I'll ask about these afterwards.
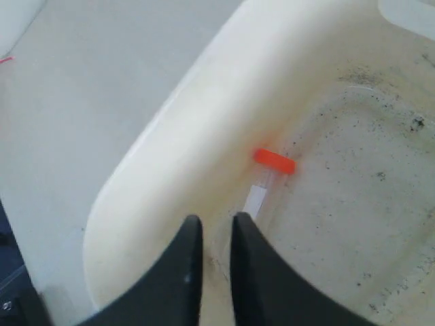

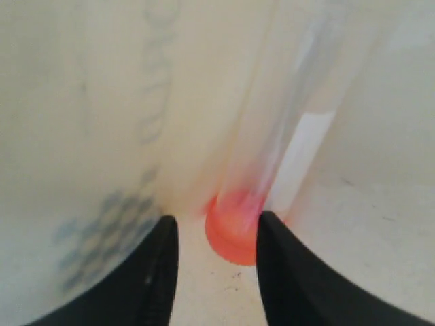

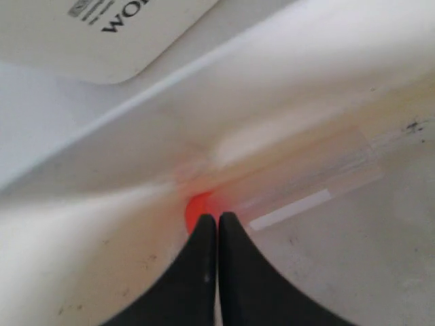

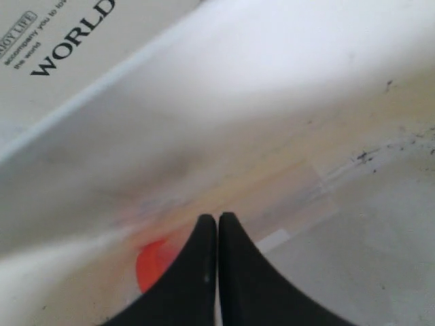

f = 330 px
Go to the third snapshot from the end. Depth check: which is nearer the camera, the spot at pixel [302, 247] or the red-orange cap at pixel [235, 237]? The spot at pixel [302, 247] is nearer the lens.
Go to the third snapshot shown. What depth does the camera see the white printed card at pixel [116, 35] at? The depth is 0.187 m.
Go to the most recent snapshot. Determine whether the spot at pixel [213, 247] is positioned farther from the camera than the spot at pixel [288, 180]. no
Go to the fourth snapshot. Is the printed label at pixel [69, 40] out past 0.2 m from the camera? no
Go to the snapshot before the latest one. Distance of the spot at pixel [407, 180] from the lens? The camera is 0.173 m from the spot at pixel [407, 180].
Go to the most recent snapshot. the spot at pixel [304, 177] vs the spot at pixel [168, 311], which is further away That's the spot at pixel [304, 177].
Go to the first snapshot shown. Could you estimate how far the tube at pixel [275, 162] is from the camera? Looks like 0.306 m.
